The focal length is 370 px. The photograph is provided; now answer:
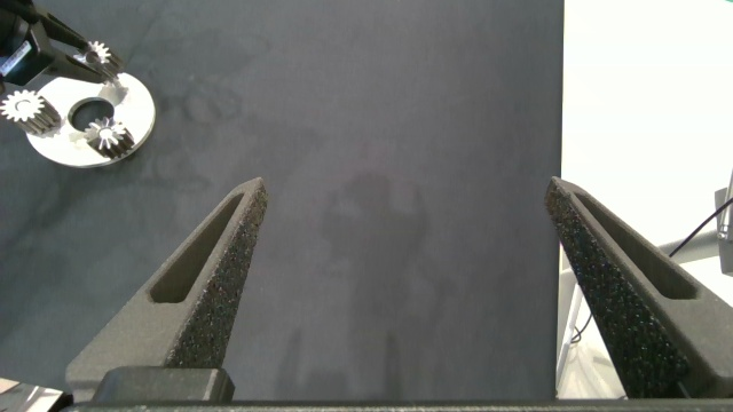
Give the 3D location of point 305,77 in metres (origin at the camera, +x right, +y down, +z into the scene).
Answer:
(-0.095, -0.184, 0.529)

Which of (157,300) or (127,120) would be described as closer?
(157,300)

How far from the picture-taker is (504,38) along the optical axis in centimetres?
60.8

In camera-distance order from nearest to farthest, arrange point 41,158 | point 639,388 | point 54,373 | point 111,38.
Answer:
1. point 639,388
2. point 54,373
3. point 41,158
4. point 111,38

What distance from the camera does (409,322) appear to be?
431mm

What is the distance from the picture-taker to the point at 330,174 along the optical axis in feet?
1.58

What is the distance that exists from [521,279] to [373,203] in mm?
210

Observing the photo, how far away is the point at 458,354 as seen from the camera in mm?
426

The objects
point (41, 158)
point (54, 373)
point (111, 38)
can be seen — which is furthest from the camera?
point (111, 38)

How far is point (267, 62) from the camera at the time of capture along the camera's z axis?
1.734ft

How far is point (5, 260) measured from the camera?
396 millimetres

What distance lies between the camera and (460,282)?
456 mm

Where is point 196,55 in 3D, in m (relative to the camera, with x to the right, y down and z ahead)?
(-0.245, -0.212, 0.517)

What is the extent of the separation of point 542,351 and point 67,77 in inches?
23.91

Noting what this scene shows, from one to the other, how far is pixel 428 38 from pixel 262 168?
1.104 feet

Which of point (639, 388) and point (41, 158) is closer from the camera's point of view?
point (639, 388)

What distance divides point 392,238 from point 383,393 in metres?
0.17

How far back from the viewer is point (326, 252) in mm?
446

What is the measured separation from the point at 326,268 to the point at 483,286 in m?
0.19

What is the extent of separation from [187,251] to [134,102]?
1.576 feet

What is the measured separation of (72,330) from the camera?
1.251 feet

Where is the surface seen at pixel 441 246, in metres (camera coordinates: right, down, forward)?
(0.088, 0.050, 0.468)
